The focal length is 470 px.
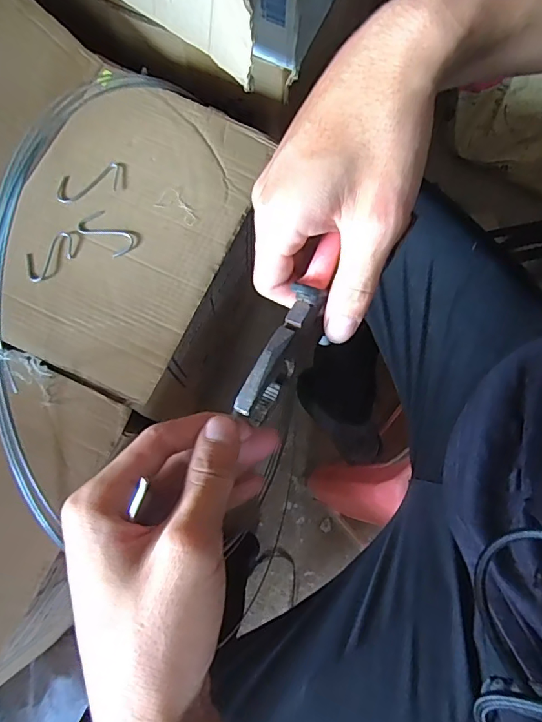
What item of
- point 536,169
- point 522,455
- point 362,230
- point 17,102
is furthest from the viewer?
point 536,169

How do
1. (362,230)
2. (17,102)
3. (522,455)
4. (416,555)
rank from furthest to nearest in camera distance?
(17,102)
(416,555)
(522,455)
(362,230)

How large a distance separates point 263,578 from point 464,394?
62.2 centimetres

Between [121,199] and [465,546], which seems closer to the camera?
[465,546]

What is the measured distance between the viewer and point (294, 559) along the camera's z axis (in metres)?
0.923

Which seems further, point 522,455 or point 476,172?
point 476,172

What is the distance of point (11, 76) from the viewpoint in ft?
1.801

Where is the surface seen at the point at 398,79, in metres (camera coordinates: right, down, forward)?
(0.053, -0.117, 0.195)

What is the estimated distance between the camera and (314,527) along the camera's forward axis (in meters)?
0.928

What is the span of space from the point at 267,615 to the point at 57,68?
0.933m

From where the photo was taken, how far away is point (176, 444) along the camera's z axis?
8.88 inches

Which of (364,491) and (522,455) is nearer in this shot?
(522,455)

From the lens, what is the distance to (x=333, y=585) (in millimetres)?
454

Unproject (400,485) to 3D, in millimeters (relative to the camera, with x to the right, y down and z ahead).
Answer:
(143, 138, 522)

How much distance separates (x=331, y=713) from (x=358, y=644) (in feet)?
0.172

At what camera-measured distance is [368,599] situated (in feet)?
1.332

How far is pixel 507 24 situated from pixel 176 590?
0.272 metres

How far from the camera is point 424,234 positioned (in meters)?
0.450

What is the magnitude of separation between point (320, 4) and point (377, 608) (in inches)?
26.62

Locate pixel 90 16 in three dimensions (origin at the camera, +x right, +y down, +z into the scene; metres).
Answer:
(-0.252, -0.481, 0.657)

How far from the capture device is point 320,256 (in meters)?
0.241

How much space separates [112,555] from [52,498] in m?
0.331

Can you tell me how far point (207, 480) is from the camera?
20.6 cm
